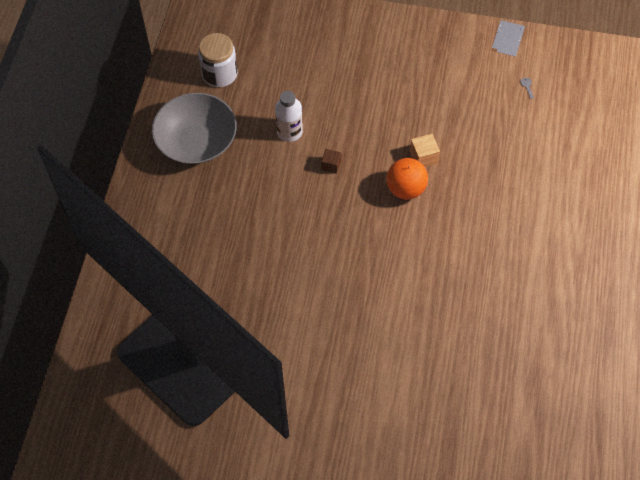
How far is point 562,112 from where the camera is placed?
2300 millimetres

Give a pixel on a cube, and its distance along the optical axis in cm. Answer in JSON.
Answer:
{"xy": [331, 161], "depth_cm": 221.0}

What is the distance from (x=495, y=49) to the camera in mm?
2378

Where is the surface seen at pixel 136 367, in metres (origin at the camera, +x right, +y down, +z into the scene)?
(-0.335, 0.233, 2.030)

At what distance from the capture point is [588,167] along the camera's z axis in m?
2.236

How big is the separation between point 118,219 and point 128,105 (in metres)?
1.055

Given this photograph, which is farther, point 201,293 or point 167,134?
point 167,134

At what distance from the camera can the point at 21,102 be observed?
2.023m

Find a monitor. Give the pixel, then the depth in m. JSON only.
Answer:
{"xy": [179, 312], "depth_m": 1.799}

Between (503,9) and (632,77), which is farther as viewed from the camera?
(503,9)

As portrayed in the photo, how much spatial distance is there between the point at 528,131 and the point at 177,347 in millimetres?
839

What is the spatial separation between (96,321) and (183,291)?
463 millimetres

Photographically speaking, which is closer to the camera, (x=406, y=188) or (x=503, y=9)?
(x=406, y=188)

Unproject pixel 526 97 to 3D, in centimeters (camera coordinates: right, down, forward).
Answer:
(43.0, -29.7, 231.9)

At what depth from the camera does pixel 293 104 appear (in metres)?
2.185

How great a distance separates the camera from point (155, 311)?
193.2 centimetres

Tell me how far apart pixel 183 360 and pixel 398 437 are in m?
0.415

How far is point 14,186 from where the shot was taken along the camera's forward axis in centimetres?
205.6

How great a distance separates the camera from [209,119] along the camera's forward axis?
7.514 ft
